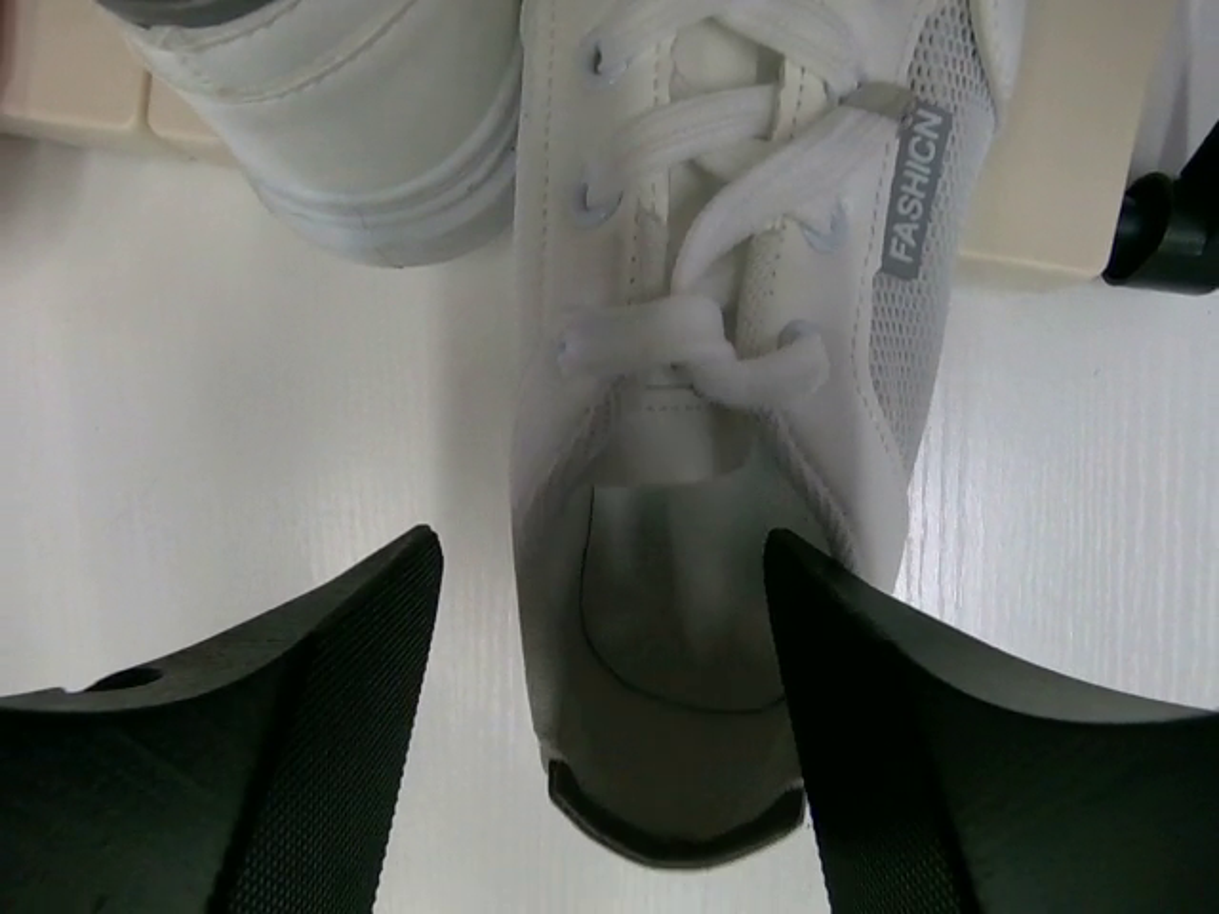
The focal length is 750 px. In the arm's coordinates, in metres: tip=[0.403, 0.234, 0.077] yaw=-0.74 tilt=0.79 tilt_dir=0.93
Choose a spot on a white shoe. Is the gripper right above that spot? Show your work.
White shoe: pixel (751, 170)
Spot straight below the gripper: (598, 546)
Error right in the picture ≈ 0.026 m
Error up in the picture ≈ 0.063 m
Picture right, in the arm's axes = (cos(yaw), sin(yaw)) = (cos(-0.74), sin(-0.74)) = (0.738, -0.674)
Picture up, in the arm's axes = (-sin(yaw), cos(yaw)) = (0.674, 0.738)
Move = error right * picture right + error up * picture up = 0.026 * (0.738, -0.674) + 0.063 * (0.674, 0.738) = (0.062, 0.029) m
New position = tip + move = (0.403, 0.234) + (0.062, 0.029) = (0.465, 0.263) m
Distance to move = sqrt(0.062^2 + 0.029^2) = 0.068 m
Lined up (within 0.02 m)? 0.068 >= 0.02, so no
